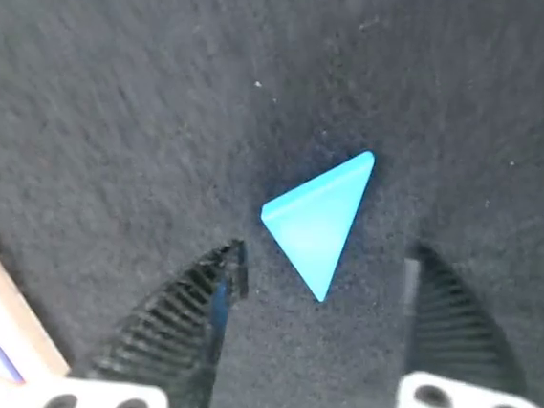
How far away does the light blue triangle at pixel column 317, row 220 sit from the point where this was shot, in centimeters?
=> About 11.8cm
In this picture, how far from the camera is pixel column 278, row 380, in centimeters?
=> About 15.5cm
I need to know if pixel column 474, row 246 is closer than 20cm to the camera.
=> Yes
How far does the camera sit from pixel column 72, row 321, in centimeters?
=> About 14.8cm
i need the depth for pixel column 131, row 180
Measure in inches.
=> About 4.9in
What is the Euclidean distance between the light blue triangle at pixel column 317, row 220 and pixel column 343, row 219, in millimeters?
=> About 7mm
